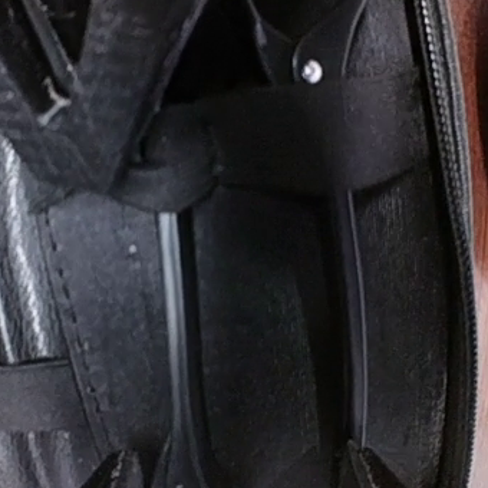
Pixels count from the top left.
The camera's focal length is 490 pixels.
Would the black case at (2, 280) need to move right or left in this photo to end up aligned with the gripper? right
Picture the gripper moving 0.03 meters forward the way it points: would its fingertips end up past the black case at (2, 280)? Yes.
